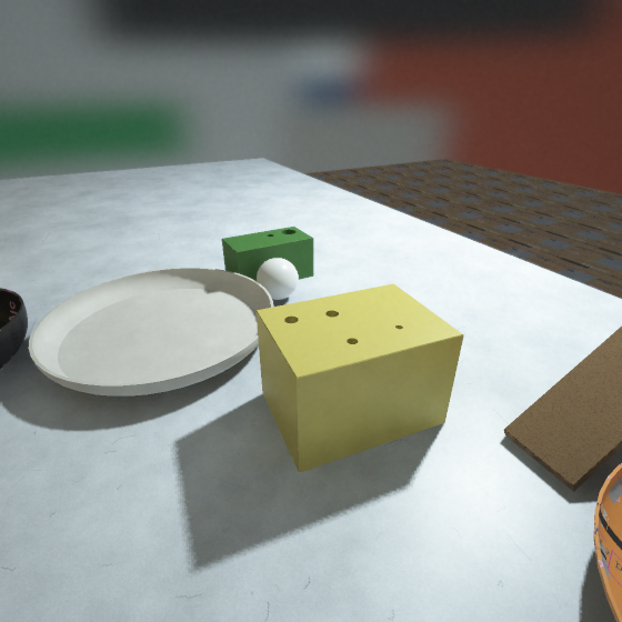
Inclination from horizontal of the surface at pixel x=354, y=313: 0 degrees
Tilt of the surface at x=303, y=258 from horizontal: 90 degrees
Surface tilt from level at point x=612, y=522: 40 degrees
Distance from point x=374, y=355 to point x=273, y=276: 20.1 cm
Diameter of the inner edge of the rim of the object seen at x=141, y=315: 19.1 cm
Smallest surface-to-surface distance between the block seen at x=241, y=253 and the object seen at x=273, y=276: 0.7 cm
